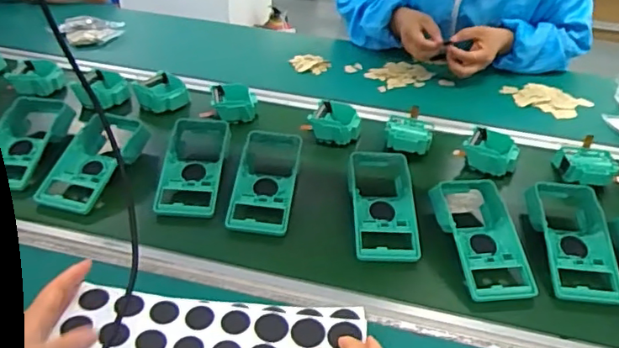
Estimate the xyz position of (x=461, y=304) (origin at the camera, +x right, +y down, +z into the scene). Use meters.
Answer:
(0.177, 0.152, 0.637)

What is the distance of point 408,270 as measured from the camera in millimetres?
680

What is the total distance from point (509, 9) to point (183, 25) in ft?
2.331

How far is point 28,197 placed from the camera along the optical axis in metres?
0.734

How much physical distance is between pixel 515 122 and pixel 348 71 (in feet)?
1.121

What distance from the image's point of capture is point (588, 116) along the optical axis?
1.023 meters

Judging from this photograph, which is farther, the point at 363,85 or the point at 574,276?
the point at 363,85

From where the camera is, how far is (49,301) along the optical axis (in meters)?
0.507

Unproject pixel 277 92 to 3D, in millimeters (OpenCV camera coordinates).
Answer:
(-60, -156, 1038)

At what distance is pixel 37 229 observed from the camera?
2.259 feet

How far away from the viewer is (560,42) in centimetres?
115.2

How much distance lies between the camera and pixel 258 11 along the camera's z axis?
2.108 m

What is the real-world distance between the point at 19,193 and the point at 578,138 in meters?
0.892

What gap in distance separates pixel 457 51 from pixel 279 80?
354mm

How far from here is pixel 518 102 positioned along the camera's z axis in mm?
1055

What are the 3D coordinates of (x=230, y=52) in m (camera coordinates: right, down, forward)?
(-0.168, -0.257, 1.155)

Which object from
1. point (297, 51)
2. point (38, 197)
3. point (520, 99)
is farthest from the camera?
point (297, 51)

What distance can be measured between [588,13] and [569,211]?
1.940 ft

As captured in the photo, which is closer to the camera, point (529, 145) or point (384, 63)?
point (529, 145)

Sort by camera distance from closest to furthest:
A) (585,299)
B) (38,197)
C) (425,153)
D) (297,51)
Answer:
(585,299) → (38,197) → (425,153) → (297,51)

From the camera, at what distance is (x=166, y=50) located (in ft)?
3.734

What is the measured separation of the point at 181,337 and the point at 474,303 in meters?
0.335

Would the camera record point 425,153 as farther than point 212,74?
No
